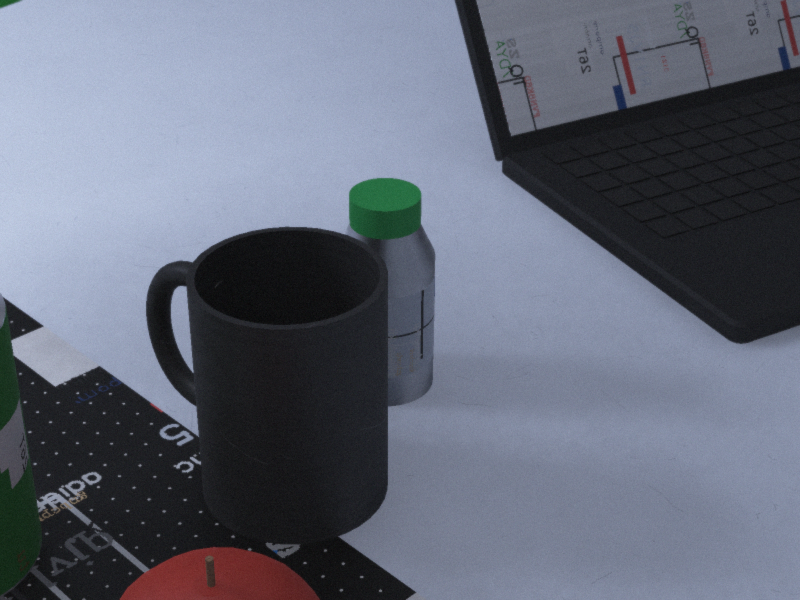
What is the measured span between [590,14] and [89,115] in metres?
0.306

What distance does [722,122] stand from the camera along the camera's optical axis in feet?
2.822

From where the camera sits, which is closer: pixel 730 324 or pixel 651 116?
pixel 730 324

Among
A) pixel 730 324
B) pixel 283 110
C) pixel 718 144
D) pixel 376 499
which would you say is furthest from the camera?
pixel 283 110

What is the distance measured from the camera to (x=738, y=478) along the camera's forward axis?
1.956ft

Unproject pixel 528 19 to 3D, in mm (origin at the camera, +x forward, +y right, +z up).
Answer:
(833, 73, 159)

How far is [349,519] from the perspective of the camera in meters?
0.562

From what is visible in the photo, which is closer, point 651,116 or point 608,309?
point 608,309

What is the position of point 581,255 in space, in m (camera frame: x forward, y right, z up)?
(0.751, 0.093, 0.023)

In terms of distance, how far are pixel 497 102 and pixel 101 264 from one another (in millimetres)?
239

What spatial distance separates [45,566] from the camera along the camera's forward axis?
548 millimetres

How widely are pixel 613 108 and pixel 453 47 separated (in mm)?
173

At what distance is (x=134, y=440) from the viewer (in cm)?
61.4

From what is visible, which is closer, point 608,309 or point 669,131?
point 608,309

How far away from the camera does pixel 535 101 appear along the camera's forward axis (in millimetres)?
831

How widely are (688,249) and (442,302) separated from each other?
0.419ft

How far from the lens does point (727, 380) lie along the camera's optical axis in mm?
656

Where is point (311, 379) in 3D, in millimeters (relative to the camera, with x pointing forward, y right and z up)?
(521, -31, -28)

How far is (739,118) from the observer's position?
865mm

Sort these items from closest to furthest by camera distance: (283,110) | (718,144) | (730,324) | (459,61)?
(730,324) < (718,144) < (283,110) < (459,61)

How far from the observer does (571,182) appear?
79.4 cm

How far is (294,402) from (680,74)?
0.439 meters

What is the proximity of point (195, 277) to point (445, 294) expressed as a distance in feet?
0.661
